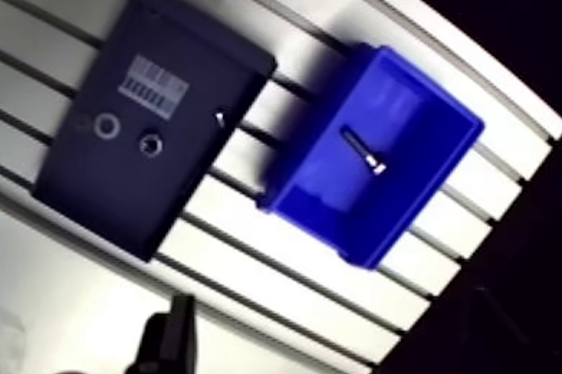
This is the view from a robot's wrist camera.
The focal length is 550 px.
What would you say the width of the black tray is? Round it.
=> 13 centimetres.
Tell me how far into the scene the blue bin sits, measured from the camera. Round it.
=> 48 centimetres.
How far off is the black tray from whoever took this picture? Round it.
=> 49 centimetres.
